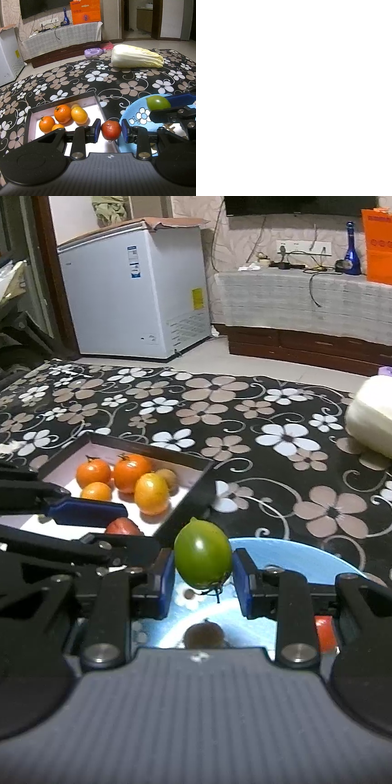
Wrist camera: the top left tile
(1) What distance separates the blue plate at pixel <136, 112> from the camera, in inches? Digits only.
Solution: 9
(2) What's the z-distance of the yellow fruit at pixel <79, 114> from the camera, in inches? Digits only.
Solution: 9
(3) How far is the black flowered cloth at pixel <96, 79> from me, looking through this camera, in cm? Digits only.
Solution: 37
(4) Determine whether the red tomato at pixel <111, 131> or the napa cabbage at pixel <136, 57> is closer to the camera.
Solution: red tomato
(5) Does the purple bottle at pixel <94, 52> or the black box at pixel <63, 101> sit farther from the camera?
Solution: purple bottle
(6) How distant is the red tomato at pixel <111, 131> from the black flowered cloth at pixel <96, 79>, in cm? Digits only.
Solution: 25
